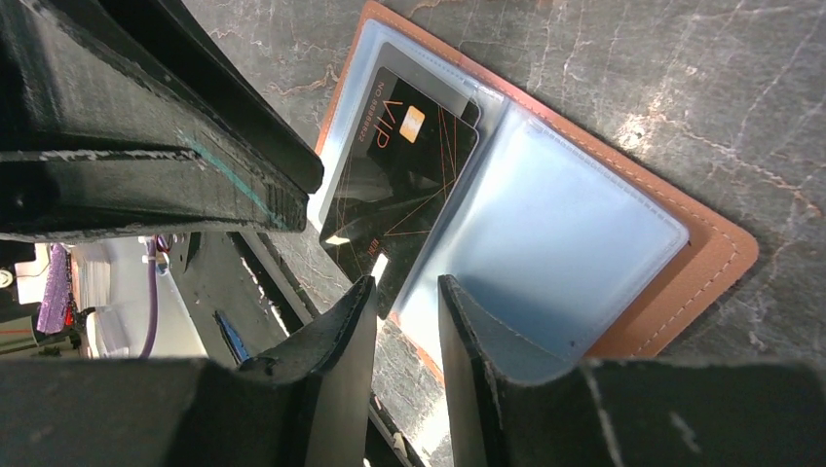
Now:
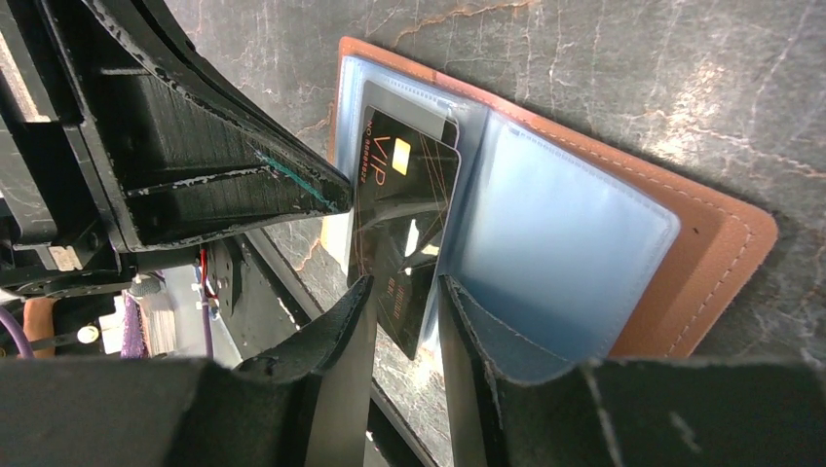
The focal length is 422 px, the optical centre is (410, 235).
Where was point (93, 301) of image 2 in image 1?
[9, 245]
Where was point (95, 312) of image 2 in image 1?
[11, 258]
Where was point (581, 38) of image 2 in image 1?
[599, 38]
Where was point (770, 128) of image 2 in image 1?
[755, 142]
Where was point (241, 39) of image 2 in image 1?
out of view
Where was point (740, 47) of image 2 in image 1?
[741, 68]
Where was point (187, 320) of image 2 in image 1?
[126, 274]
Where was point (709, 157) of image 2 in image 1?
[699, 161]
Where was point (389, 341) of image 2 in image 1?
hidden
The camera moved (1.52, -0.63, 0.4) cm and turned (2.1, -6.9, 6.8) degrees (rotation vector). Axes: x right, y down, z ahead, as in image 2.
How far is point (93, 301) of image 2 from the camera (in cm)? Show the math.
Same point in image 1: (9, 245)
Lens distortion: small
Corrected for the turn = (9, 245) rotated by (-2.1, 6.9, -6.8) degrees = (99, 299)
Parallax in x = 99 − 93 = 6 px, too small to triangulate
Estimated depth ≈ 119.2 cm
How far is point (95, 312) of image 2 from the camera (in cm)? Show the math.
Same point in image 1: (11, 258)
Lens distortion: small
Corrected for the turn = (11, 258) rotated by (-2.1, 6.9, -6.8) degrees = (102, 311)
Parallax in x = 102 − 95 = 7 px, too small to triangulate
Estimated depth ≈ 119.4 cm
